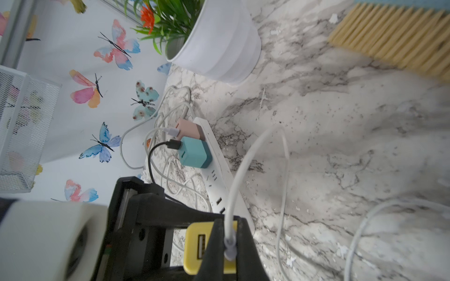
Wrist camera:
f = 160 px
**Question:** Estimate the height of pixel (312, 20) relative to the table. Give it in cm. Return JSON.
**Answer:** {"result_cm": 0.0}

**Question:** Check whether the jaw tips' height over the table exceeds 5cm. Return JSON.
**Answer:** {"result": true}

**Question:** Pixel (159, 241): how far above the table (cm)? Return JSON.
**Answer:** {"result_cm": 12.1}

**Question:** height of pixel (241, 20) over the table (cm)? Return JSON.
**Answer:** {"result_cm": 6.2}

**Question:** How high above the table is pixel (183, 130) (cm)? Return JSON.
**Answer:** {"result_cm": 6.9}

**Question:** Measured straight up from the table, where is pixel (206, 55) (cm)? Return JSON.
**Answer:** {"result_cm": 8.8}

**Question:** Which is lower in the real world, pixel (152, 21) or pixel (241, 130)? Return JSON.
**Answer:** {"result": "pixel (241, 130)"}

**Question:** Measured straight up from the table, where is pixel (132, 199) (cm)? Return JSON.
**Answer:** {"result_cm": 14.8}

